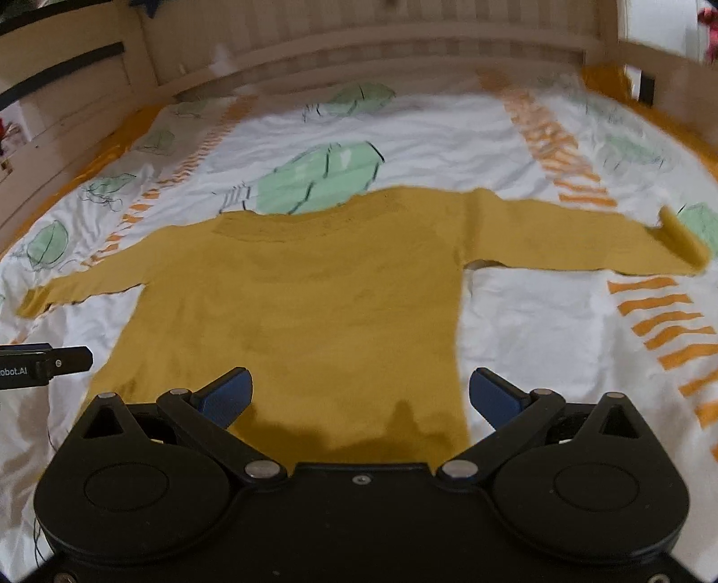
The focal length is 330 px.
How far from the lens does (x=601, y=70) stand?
0.720 metres

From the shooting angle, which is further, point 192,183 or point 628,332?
point 192,183

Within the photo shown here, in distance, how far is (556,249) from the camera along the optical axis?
296 mm

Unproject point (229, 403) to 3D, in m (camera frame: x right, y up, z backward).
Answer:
(-0.046, -0.037, -0.104)

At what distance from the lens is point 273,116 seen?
2.780 feet

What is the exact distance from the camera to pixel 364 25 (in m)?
0.884

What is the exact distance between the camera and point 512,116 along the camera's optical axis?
0.583 meters

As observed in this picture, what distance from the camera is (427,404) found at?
20.6 centimetres

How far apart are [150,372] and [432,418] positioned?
0.856ft

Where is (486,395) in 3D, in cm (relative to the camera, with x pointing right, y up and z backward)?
(4.3, -3.6, -10.9)

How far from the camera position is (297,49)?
3.086 ft

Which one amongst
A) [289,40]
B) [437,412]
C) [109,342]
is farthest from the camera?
[289,40]

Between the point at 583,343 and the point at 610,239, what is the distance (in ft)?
0.533

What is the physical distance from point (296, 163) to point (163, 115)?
828mm

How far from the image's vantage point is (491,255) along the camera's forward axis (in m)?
0.302

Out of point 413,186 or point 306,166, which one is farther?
point 306,166

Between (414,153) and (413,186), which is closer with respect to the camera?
(413,186)

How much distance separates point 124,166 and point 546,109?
107.7cm

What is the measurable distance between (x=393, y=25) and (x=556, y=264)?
104.5 cm

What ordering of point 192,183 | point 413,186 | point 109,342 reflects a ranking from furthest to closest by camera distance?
point 192,183 → point 413,186 → point 109,342

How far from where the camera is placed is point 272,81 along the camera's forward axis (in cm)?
103.1

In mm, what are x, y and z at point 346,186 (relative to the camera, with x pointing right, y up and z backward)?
(-26, 155, -470)

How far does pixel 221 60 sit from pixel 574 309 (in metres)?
1.375
